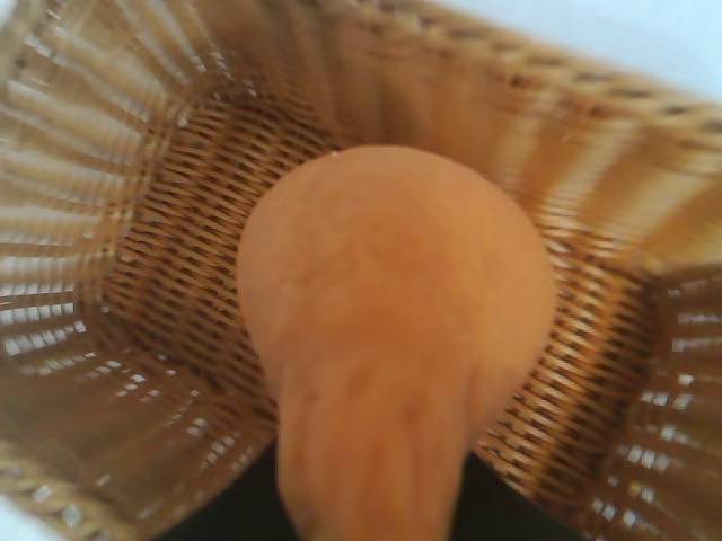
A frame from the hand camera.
point <248, 493> depth (from camera): 0.07 meters
Euclidean distance point <654, 286> to point <169, 141>: 0.22 meters
point <491, 494> distance from viewpoint: 0.07 meters
farther from viewpoint point <169, 141> vs point <654, 286>: point <169, 141>
point <466, 475> or point <5, 191> farther away: point <5, 191>
distance between point <248, 493> and point <466, 475>: 0.03 meters
real distance point <491, 494> to point <5, 191>: 0.23 meters
